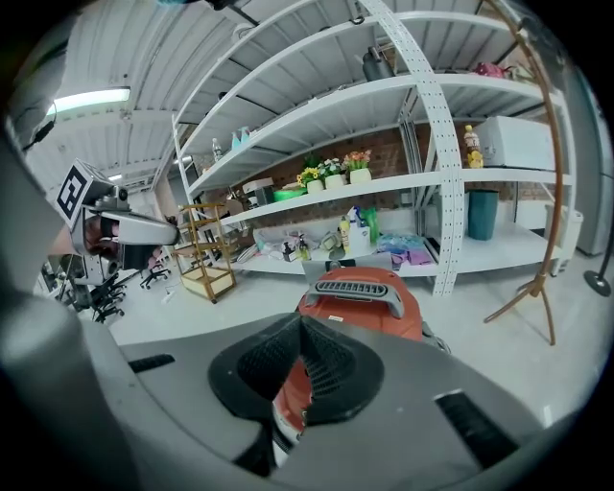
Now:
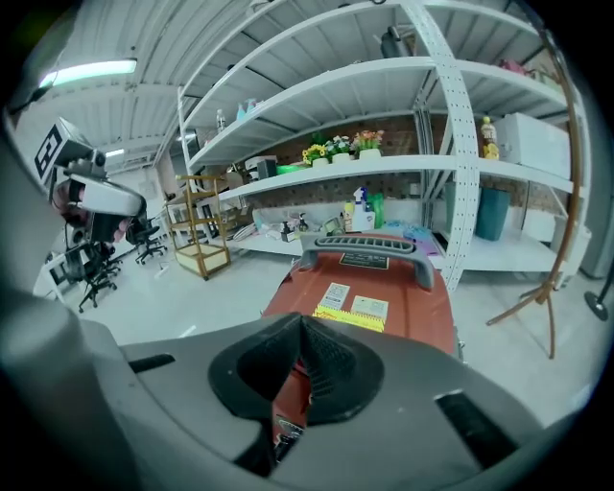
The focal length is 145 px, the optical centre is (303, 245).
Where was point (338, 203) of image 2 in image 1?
[334, 219]
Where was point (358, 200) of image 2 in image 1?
[352, 219]
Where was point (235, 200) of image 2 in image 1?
[236, 224]
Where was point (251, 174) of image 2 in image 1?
[250, 199]
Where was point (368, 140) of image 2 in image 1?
[357, 161]
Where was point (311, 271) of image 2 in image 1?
[314, 307]
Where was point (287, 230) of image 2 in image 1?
[288, 251]
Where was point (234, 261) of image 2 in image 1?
[239, 282]
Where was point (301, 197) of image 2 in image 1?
[299, 215]
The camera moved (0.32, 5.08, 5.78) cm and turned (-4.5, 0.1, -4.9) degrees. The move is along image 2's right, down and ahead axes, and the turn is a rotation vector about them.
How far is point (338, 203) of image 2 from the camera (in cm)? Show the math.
Same point in image 1: (334, 219)
Lens distortion: small
Without the rotation = (334, 219) rotated by (4.5, -0.1, 4.9) degrees = (337, 210)
Shift in y = 210 − 203 = 7 px, too small to triangulate
Estimated depth ≈ 126.4 cm
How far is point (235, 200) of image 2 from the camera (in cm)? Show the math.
Same point in image 1: (236, 224)
Lens distortion: small
Without the rotation = (236, 224) rotated by (4.5, -0.1, 4.9) degrees = (237, 206)
Shift in y = 206 − 200 = 6 px, too small to triangulate
Estimated depth ≈ 159.9 cm
